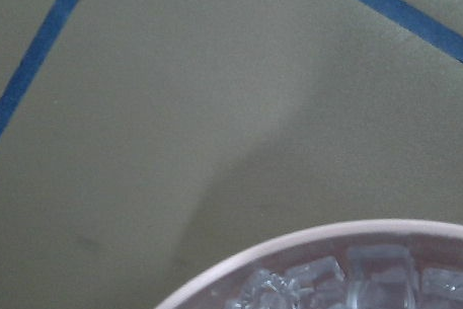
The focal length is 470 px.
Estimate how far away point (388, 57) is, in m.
0.219
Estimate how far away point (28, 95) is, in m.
0.231
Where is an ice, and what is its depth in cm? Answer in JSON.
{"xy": [320, 281], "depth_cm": 17.8}
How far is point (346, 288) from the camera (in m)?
0.176
